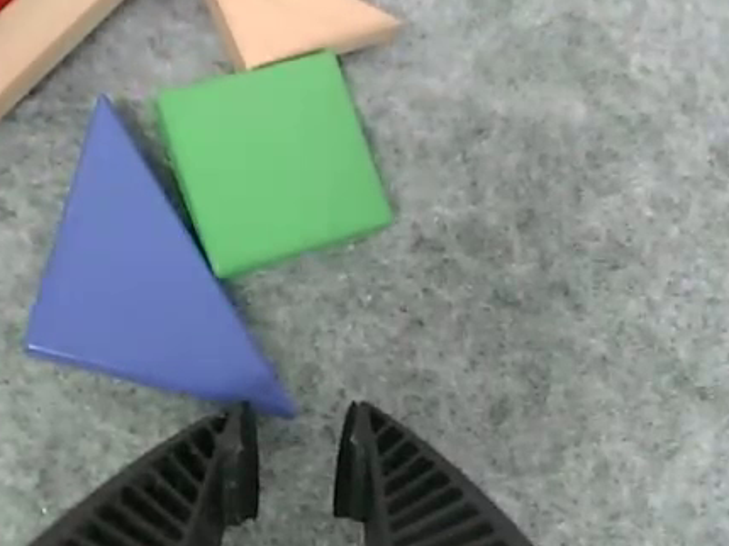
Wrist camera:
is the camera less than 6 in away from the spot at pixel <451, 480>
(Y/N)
Y
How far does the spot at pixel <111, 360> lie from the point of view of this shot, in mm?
130
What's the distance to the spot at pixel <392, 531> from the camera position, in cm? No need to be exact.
10
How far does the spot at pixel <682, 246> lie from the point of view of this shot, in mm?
177
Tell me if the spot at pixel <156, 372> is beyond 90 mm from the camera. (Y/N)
Y
